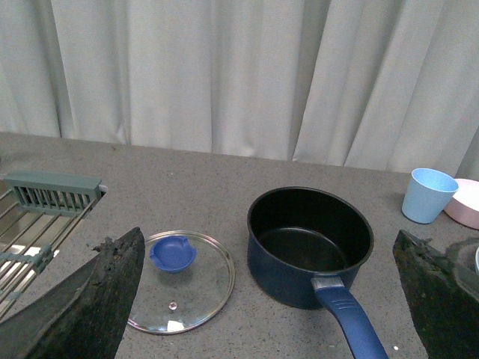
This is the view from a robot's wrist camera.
[INFO] TCP delta to the pot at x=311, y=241: right: 11 cm / down: 26 cm / forward: 29 cm
